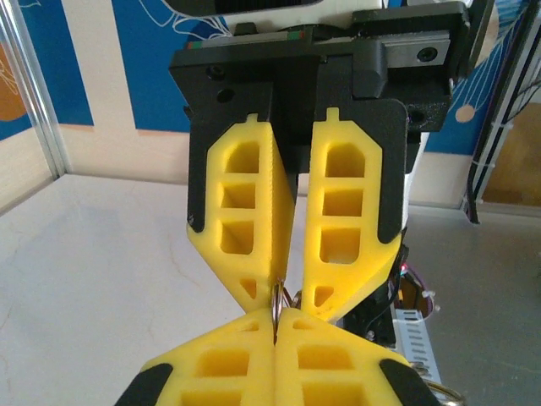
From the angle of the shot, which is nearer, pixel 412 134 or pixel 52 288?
pixel 412 134

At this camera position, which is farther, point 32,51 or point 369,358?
point 32,51

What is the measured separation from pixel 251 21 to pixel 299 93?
0.03 metres

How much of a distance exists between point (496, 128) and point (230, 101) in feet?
2.32

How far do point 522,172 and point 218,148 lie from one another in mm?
825

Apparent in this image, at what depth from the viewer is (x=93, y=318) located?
0.48 meters

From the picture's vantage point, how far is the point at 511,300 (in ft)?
1.72

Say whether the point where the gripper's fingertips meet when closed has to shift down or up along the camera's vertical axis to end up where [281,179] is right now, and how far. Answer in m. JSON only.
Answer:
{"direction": "up", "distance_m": 0.043}

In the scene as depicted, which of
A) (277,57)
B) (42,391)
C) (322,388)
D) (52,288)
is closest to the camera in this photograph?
(322,388)

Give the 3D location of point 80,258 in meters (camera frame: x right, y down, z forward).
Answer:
(-0.343, 0.101, 0.595)

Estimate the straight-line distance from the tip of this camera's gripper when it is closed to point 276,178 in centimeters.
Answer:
4.4

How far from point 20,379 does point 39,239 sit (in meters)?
0.31

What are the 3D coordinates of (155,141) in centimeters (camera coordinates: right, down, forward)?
(-28.2, -14.9, 81.3)

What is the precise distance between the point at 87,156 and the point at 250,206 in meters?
0.91

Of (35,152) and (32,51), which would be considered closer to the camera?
(32,51)

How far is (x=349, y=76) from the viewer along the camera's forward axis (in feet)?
0.32

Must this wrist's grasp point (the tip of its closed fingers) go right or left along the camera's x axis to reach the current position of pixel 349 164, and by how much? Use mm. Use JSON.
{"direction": "right", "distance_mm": 22}

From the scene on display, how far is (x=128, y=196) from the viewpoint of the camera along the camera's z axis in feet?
2.55

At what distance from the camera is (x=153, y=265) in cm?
58.3

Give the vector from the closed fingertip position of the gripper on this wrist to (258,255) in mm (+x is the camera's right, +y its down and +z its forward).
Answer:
(-5, -20, 3)

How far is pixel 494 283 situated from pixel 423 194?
25.7 cm

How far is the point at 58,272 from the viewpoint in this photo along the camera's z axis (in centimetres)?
56.3

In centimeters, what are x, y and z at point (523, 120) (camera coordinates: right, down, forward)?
(50.4, -16.3, 65.7)

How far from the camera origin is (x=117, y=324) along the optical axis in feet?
1.57

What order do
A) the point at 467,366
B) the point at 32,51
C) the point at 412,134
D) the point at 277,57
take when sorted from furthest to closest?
1. the point at 32,51
2. the point at 467,366
3. the point at 412,134
4. the point at 277,57

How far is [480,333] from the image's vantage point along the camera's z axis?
0.47 metres

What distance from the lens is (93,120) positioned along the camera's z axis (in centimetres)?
81.2
